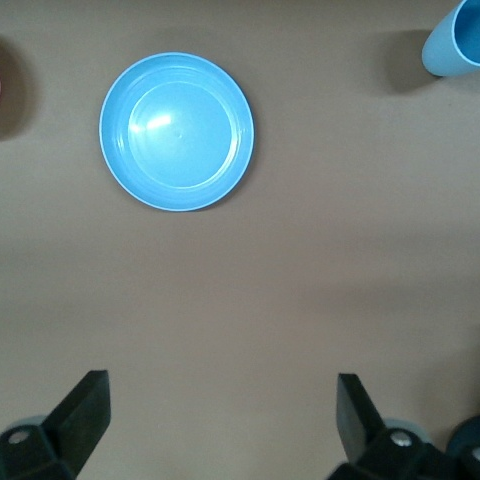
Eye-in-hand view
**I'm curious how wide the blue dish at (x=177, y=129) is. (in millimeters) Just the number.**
199

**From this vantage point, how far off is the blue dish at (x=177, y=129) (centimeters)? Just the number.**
51.2

